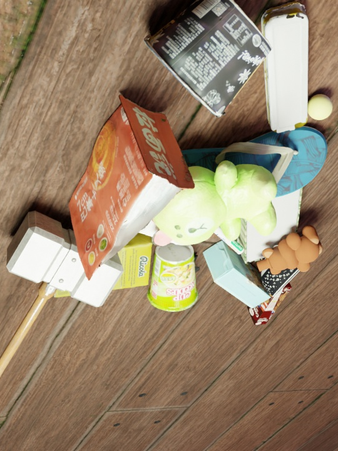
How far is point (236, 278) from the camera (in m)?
1.145
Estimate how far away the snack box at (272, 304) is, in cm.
130.3
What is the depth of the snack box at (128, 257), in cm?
102.5
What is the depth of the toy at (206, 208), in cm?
87.1
